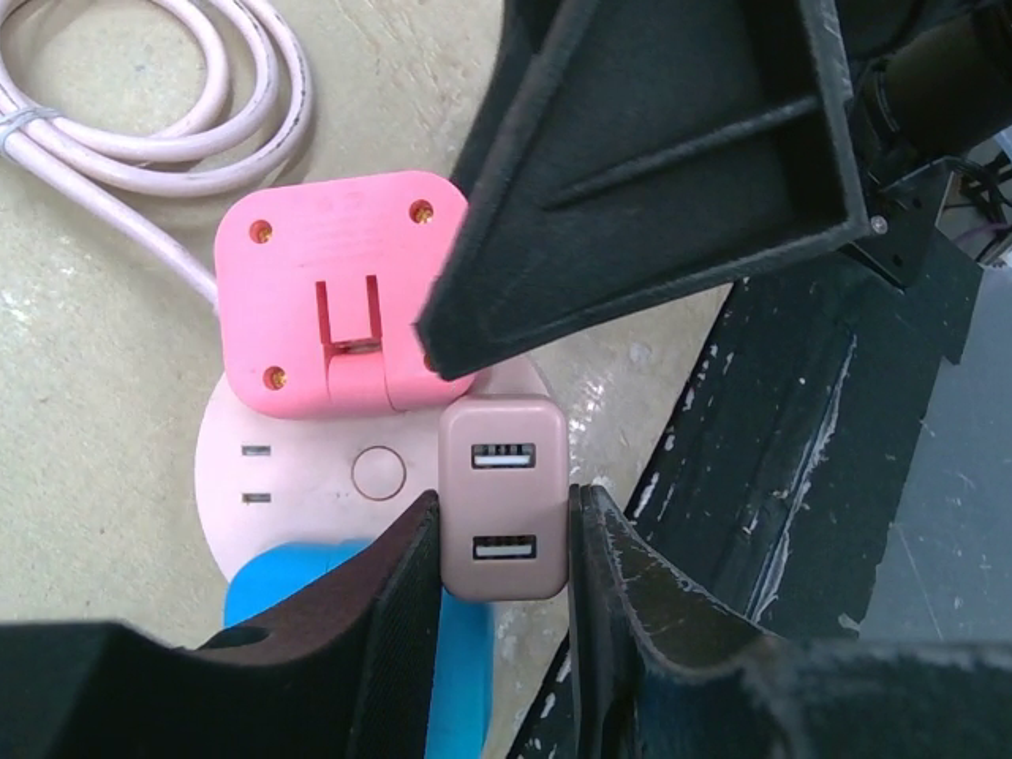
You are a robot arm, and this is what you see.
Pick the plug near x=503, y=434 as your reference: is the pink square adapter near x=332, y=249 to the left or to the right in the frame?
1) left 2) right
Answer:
1) left
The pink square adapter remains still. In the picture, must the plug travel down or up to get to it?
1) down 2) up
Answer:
2) up
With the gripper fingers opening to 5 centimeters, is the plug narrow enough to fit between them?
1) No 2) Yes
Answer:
2) Yes
